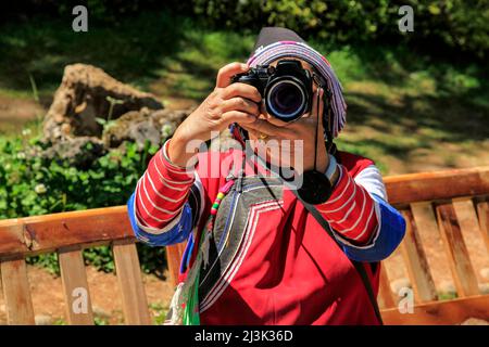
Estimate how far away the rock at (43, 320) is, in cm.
460.2
